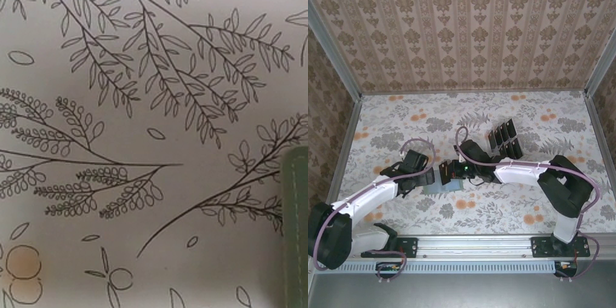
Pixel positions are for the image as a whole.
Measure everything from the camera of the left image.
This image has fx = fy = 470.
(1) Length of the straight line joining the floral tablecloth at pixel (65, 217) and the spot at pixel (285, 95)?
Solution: 7.5 cm
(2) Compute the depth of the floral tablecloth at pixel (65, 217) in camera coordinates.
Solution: 14.6 cm
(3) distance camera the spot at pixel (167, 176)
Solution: 14.2 cm
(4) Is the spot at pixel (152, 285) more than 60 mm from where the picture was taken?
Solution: yes
